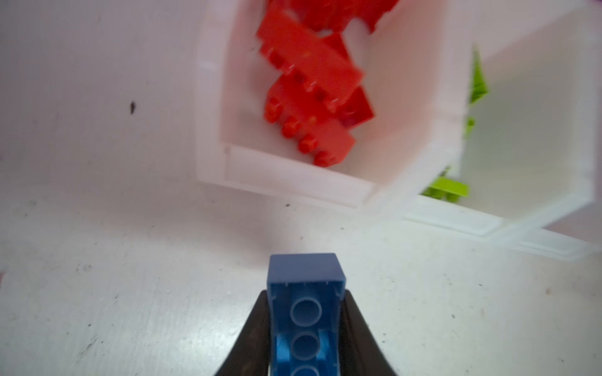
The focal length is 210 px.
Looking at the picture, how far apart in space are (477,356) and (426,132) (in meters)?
0.246

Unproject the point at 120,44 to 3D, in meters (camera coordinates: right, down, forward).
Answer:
(-0.119, -0.085, 0.137)

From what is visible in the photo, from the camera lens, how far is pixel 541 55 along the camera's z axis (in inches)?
6.65

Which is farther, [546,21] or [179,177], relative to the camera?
[546,21]

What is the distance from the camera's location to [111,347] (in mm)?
130

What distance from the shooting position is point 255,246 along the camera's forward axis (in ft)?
0.513

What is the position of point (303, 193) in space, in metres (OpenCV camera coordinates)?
(0.001, 0.005, 0.132)

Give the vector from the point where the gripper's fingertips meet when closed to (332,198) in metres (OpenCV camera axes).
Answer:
(0.020, -0.042, 0.043)

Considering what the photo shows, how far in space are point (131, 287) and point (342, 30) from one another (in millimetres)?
237

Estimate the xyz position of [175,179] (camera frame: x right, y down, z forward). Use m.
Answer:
(-0.087, -0.003, 0.143)

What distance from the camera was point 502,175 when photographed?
0.179 meters

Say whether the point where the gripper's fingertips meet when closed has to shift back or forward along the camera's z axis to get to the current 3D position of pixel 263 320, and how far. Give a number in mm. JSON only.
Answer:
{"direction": "back", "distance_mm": 26}

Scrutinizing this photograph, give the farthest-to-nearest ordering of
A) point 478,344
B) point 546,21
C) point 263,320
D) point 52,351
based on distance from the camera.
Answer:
1. point 478,344
2. point 546,21
3. point 52,351
4. point 263,320

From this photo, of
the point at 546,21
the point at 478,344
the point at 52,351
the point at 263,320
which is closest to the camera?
the point at 263,320

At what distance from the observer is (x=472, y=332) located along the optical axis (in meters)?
0.215

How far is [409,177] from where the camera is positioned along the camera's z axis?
0.122 meters

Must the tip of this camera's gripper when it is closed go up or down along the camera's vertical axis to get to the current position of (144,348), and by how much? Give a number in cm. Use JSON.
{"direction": "down", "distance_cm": 4.8}

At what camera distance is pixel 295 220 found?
0.166 m

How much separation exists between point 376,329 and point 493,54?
26.4 cm

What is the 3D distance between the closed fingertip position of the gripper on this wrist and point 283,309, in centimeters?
2.3

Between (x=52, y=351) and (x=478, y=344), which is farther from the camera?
(x=478, y=344)

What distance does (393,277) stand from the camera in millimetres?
190

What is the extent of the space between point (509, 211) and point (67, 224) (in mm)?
310

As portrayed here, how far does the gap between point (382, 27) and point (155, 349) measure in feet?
0.913

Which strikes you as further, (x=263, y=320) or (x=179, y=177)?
(x=179, y=177)

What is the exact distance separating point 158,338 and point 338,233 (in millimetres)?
141

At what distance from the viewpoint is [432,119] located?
109mm
